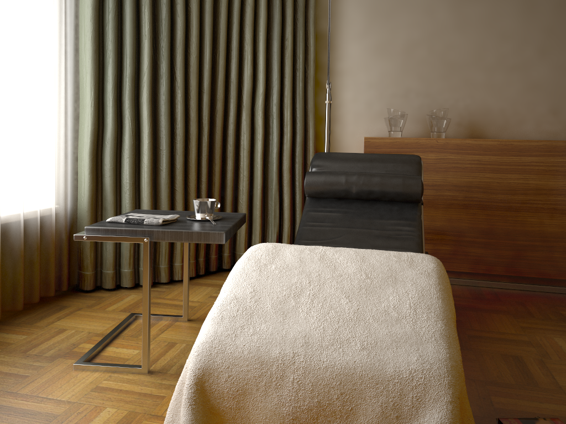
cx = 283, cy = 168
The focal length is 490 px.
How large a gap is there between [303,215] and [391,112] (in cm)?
114

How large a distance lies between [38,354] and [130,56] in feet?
5.10

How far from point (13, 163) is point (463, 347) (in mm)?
2139

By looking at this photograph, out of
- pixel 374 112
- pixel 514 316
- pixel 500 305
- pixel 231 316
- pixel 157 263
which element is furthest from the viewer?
pixel 374 112

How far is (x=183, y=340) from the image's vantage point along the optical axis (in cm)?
205

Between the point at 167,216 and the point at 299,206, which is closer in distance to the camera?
the point at 167,216

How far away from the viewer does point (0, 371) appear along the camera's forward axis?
1738 mm

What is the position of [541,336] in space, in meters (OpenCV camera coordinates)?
(1.16, 0.76, 2.19)

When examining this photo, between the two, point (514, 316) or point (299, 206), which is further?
point (299, 206)

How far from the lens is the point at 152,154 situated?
2765mm

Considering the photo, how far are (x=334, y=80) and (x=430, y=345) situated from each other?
8.76ft

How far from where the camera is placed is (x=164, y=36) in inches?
109

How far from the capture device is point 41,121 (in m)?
2.41

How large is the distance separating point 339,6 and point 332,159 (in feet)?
4.84

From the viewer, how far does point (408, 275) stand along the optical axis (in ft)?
4.33

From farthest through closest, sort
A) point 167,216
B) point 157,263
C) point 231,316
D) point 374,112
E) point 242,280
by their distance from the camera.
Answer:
point 374,112 > point 157,263 > point 167,216 > point 242,280 > point 231,316

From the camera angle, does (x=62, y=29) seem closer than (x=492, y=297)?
Yes

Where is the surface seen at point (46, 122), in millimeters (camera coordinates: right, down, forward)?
(-1177, -225, 2427)

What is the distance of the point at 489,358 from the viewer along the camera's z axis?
6.40 ft

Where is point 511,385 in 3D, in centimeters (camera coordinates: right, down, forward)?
(81, 77, 173)

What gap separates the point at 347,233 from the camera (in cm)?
223

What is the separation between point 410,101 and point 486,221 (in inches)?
38.8

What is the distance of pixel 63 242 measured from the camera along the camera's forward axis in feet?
8.37
